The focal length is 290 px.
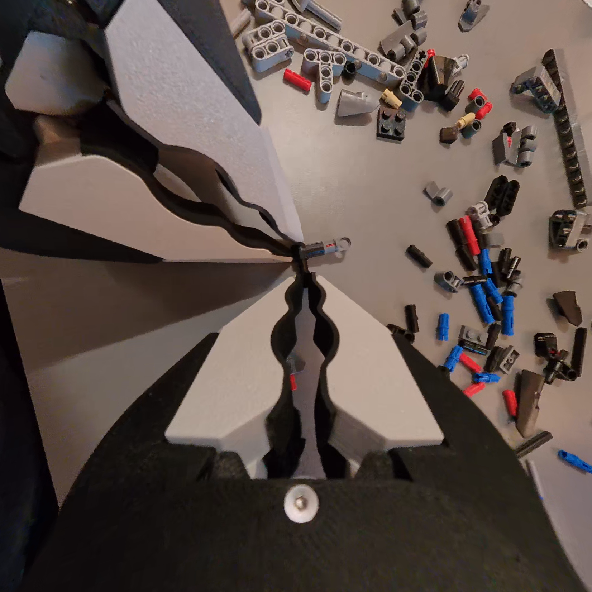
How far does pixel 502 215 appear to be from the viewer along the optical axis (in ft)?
0.583

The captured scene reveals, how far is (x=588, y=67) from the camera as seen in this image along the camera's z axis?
19.5cm

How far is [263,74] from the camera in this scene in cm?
16.2

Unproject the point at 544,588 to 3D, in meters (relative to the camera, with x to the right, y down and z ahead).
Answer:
(0.035, 0.042, 0.038)

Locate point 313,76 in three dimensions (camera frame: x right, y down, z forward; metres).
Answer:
(0.011, -0.123, 0.166)

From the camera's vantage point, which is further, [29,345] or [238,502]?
[29,345]

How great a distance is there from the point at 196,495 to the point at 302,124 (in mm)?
173

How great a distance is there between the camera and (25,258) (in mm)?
138

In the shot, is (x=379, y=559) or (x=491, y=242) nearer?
(x=379, y=559)

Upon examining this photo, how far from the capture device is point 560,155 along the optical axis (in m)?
0.188

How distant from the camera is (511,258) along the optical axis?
0.570 feet

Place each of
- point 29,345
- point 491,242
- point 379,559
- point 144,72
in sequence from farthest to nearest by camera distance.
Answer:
1. point 491,242
2. point 29,345
3. point 144,72
4. point 379,559

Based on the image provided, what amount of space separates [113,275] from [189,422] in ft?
0.352

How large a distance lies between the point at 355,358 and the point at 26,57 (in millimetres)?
117

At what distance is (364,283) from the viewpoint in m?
0.162

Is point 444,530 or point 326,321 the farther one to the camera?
point 326,321

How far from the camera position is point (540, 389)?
6.46 inches

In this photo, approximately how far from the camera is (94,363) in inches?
5.48

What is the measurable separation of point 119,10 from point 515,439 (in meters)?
0.250

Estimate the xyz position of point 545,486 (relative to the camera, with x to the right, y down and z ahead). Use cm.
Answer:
(15.4, 11.8, 16.8)

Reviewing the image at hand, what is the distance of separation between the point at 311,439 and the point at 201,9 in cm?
16.9

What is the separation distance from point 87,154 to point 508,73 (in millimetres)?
243

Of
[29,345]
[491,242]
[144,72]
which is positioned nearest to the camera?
[144,72]
